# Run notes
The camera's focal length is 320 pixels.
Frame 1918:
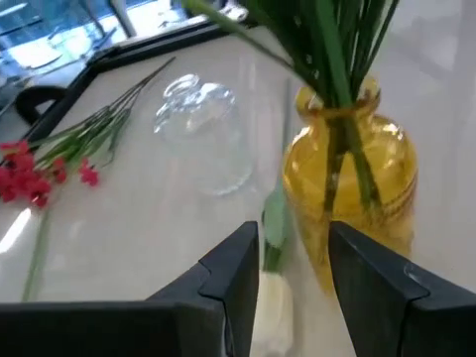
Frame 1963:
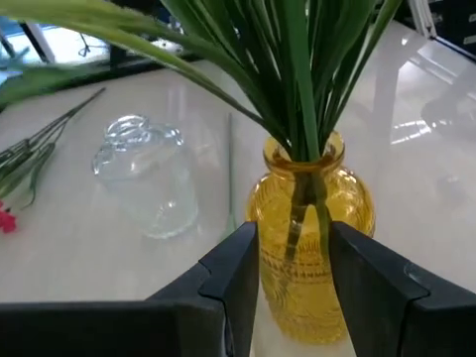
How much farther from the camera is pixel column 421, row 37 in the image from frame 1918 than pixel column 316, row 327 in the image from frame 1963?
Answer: 9 in
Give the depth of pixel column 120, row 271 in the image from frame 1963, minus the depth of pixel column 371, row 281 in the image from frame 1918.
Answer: 8 in
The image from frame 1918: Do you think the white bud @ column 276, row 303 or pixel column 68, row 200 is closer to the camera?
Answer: the white bud @ column 276, row 303
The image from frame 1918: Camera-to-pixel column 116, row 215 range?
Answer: 13 in
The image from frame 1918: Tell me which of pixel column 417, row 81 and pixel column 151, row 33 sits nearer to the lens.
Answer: pixel column 417, row 81
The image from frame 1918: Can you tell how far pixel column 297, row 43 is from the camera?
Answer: 4 in
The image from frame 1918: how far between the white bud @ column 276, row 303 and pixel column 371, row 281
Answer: 6 in
